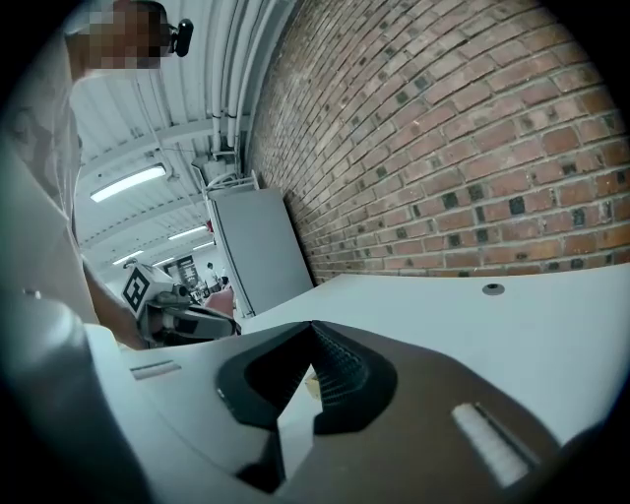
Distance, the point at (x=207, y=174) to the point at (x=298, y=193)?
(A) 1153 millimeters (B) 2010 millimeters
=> B
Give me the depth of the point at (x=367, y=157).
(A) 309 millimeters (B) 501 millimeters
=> B
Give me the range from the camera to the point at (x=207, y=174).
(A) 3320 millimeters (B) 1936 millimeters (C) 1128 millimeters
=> B
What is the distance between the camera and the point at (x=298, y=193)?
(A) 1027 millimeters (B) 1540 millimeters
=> A
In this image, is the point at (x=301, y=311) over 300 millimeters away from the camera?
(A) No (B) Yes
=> B
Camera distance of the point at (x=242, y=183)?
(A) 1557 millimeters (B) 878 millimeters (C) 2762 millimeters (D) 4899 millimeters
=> A
